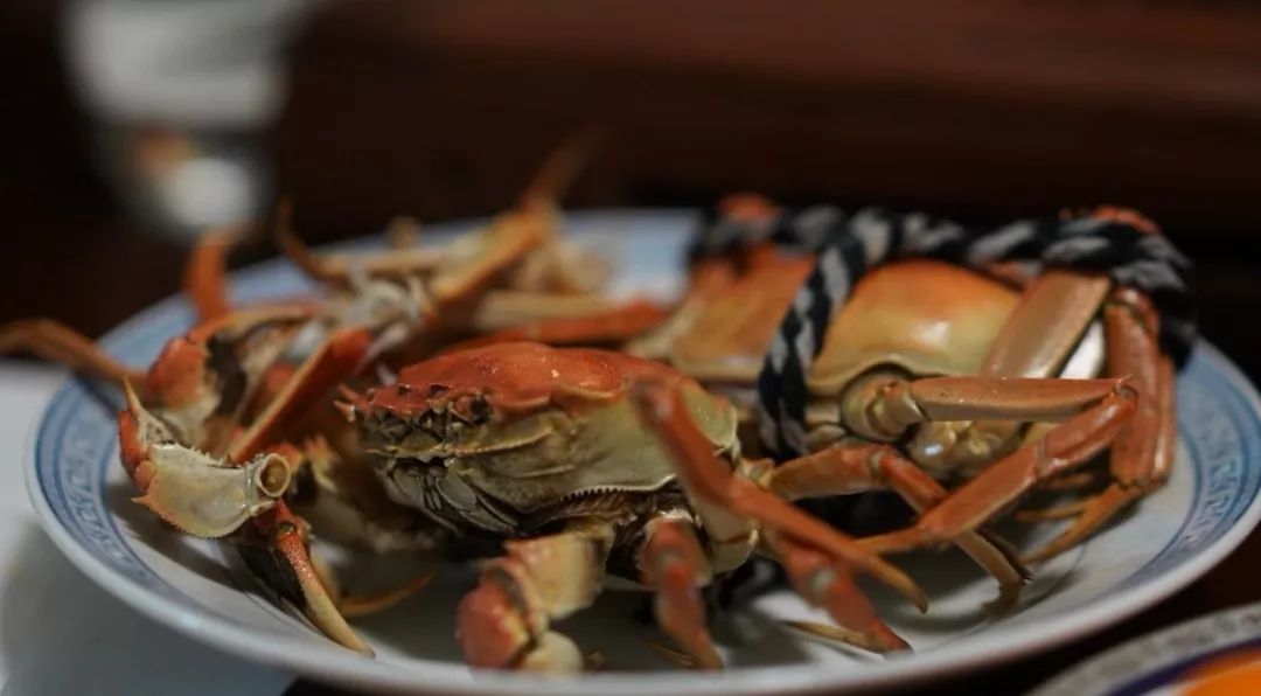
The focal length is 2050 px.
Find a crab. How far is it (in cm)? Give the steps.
Location: (596, 494)
Edge pixels: (343, 404), (924, 605)
Apparent size = sqrt((924 - 343)**2 + (605 - 404)**2) = 615 px
Physical size ~ 10.6 cm
Distance from the camera = focal length * physical size / apparent size = 2050 * 10.6 / 615 = 35.3 cm
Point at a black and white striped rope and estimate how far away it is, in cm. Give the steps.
Location: (941, 243)
Edge pixels: (695, 255), (1176, 251)
Apparent size = sqrt((1176 - 695)**2 + (255 - 251)**2) = 481 px
Physical size ~ 9.4 cm
Distance from the camera = focal length * physical size / apparent size = 2050 * 9.4 / 481 = 40.1 cm
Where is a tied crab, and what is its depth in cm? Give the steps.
Location: (949, 378)
Edge pixels: (635, 341), (1172, 427)
Apparent size = sqrt((1172 - 635)**2 + (427 - 341)**2) = 544 px
Physical size ~ 10.3 cm
Distance from the camera = focal length * physical size / apparent size = 2050 * 10.3 / 544 = 38.8 cm
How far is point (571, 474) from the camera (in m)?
0.356
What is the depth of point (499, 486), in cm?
36.0
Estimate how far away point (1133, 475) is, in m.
0.380
